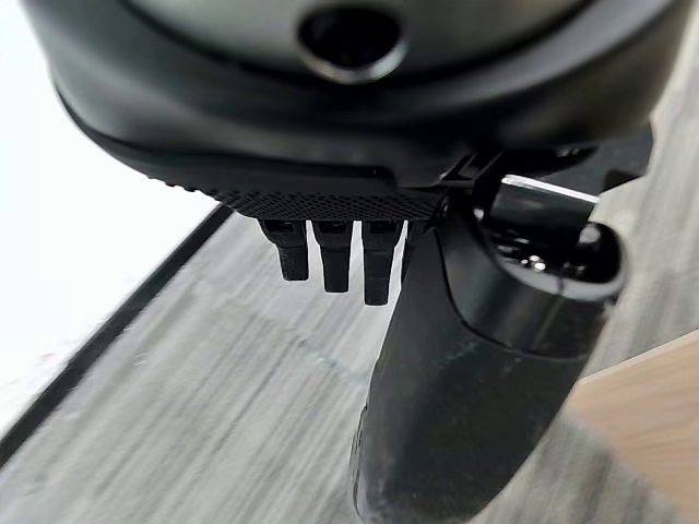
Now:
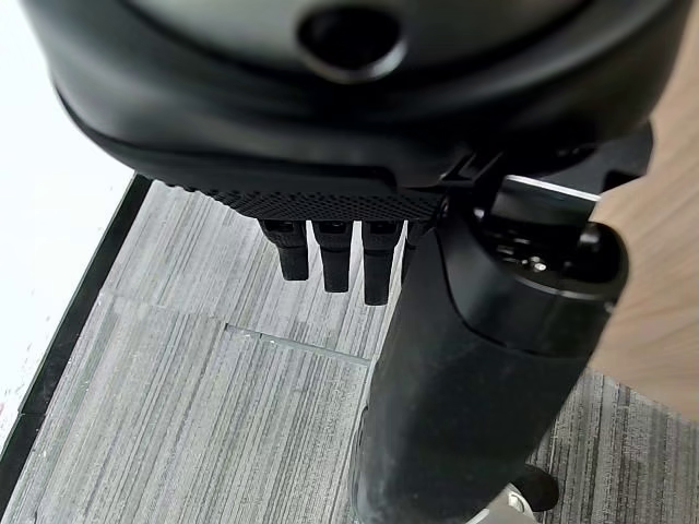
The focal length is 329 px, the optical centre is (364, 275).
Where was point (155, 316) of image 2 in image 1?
[233, 309]
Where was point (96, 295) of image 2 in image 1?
[178, 269]
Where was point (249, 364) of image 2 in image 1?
[315, 392]
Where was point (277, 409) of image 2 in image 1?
[333, 453]
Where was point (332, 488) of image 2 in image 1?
out of view
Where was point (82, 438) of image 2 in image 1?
[119, 412]
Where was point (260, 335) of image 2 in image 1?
[334, 366]
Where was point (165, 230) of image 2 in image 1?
hidden
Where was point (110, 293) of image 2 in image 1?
[194, 272]
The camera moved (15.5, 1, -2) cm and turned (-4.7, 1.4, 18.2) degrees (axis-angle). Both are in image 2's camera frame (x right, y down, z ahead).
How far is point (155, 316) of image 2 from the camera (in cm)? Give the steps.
Match in image 1: (233, 309)
Lens distortion: small
With the camera's turn undone = (233, 309) rotated by (4.7, -1.4, -18.2) degrees = (238, 323)
Disparity in x = 238 - 155 = 83 px
Pixels from centre = 238 - 364 = -126 px
Depth = (focal length × move right - pixels from centre × move ahead) / disparity = (329 × 15.5 - (-126) × (-2)) / 83 = (5099.5 - 252) / 83 = 4847.5 / 83 = 58.4 cm
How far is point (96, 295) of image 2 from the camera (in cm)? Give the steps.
Match in image 1: (178, 269)
Lens distortion: small
With the camera's turn undone = (178, 269) rotated by (4.7, -1.4, -18.2) degrees = (171, 303)
Disparity in x = 171 - 96 = 75 px
Pixels from centre = 171 - 364 = -193 px
Depth = (focal length × move right - pixels from centre × move ahead) / disparity = (329 × 15.5 - (-193) × (-2)) / 75 = (5099.5 - 386) / 75 = 4713.5 / 75 = 62.8 cm
